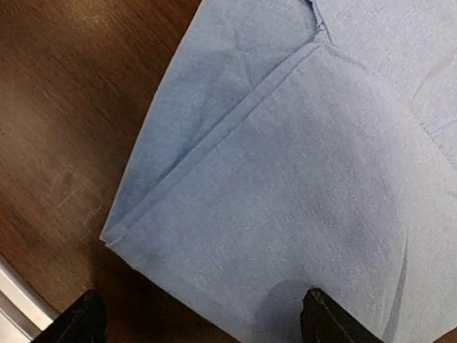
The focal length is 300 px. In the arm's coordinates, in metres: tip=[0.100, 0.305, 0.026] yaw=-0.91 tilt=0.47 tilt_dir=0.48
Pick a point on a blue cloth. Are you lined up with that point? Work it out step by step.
Blue cloth: pixel (306, 156)
Where the gripper would land: (199, 290)
Gap right in the image ≈ 0.041 m
Gap up in the image ≈ 0.052 m
Image right, in the arm's axes = (cos(yaw), sin(yaw)) = (cos(-0.91), sin(-0.91)) = (0.614, -0.790)
Image up, in the arm's axes = (-sin(yaw), cos(yaw)) = (0.790, 0.614)
Move = gap right × image right + gap up × image up = 0.041 × (0.614, -0.790) + 0.052 × (0.790, 0.614) = (0.066, 0.000) m
New position = tip + move = (0.100, 0.305) + (0.066, 0.000) = (0.166, 0.305) m
Distance to move = √(0.066² + 0.000²) = 0.066 m
Lined up (within 0.02 m)? 0.066 ≥ 0.02, so no
